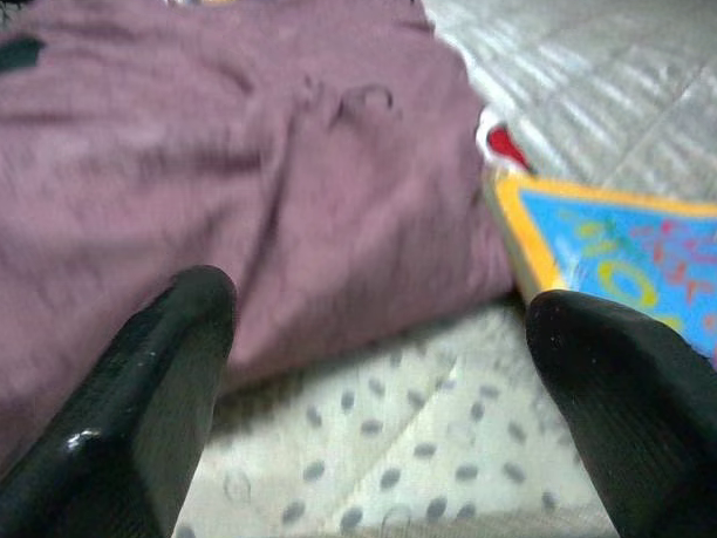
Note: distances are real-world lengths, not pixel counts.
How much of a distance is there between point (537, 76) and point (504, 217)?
0.362 m

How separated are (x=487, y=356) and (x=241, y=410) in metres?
0.106

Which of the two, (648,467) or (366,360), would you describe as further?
(366,360)

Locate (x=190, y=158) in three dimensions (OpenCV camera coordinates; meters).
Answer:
(-0.058, -0.038, 0.164)

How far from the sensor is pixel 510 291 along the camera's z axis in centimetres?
23.2

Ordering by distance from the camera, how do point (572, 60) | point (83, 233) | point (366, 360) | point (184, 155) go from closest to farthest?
point (83, 233), point (184, 155), point (366, 360), point (572, 60)

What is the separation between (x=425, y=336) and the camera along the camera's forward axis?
210 millimetres

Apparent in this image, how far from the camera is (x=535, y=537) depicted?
0.153 metres

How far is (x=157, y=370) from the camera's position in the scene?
64mm

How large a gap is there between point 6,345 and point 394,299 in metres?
0.121

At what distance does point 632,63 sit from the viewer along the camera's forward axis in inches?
24.93

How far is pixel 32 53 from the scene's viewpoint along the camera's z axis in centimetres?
34.2

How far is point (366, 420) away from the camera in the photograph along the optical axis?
174 mm

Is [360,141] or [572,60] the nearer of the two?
[360,141]

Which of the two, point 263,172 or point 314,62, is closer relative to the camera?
point 263,172

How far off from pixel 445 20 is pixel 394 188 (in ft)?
1.864

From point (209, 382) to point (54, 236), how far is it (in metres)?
0.078

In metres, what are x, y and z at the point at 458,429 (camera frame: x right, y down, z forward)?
(0.037, 0.060, 0.177)

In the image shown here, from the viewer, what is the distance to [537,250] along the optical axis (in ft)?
0.755

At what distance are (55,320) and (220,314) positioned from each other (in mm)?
65

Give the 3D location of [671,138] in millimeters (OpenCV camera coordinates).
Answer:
(295, -123, 448)

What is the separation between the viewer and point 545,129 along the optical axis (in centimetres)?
41.7

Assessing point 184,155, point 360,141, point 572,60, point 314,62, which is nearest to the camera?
point 184,155
